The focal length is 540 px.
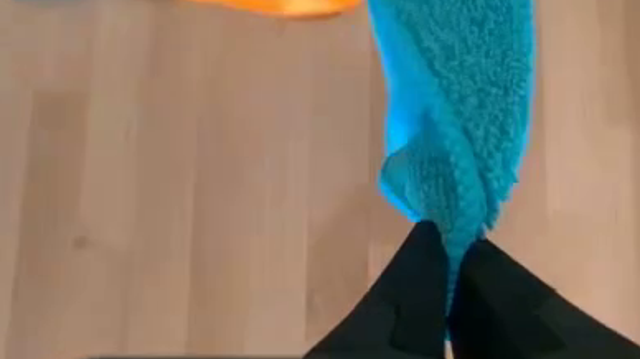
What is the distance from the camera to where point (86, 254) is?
44.5cm

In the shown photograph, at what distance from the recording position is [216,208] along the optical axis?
1.428 ft

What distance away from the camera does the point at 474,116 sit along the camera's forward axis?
0.335 feet

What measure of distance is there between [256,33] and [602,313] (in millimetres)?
353

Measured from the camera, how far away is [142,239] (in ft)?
1.444

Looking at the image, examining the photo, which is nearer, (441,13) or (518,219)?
(441,13)

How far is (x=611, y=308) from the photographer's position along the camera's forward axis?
38.3cm

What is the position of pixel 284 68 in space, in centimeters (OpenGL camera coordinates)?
(-2.8, 9.2, -44.1)

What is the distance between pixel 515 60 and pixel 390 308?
6.1cm

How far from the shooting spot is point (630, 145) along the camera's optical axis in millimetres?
395

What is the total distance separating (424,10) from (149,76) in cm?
38.9

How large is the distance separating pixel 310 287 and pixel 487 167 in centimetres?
33.1

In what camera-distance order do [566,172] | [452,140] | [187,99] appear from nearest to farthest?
[452,140] → [566,172] → [187,99]

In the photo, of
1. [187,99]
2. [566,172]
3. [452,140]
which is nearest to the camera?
[452,140]

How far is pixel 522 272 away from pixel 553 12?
15.94 inches

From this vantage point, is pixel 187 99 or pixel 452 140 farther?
pixel 187 99

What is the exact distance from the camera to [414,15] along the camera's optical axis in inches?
4.17

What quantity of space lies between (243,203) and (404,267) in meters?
0.358

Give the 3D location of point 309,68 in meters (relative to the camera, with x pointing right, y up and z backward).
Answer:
(-0.007, 0.092, -0.439)

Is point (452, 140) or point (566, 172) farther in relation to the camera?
point (566, 172)

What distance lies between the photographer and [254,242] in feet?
1.403

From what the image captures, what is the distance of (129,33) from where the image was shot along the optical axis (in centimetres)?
46.3

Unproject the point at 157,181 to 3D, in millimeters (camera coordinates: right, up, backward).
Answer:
(-128, -1, -444)
